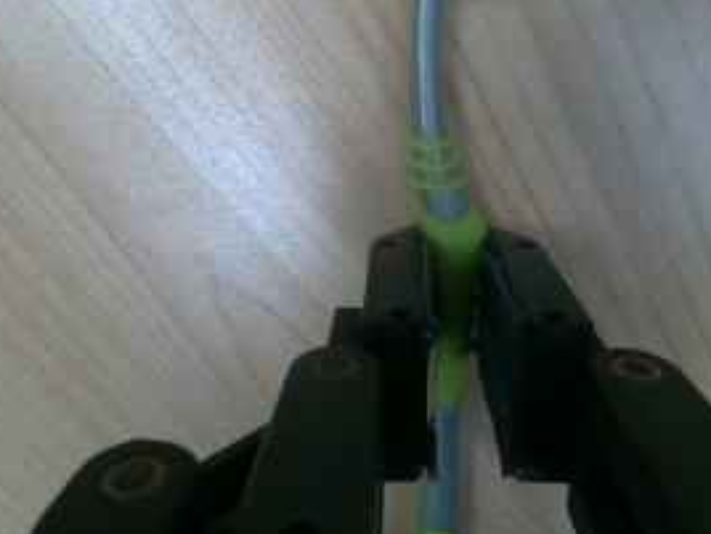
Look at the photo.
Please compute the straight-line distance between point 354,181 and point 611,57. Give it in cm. About 5.0 cm
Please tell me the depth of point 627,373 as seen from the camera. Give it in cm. About 6.8 cm
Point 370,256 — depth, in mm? About 96 mm
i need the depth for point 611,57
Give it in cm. About 9.5 cm
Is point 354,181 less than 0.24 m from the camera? Yes
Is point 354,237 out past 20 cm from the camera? No
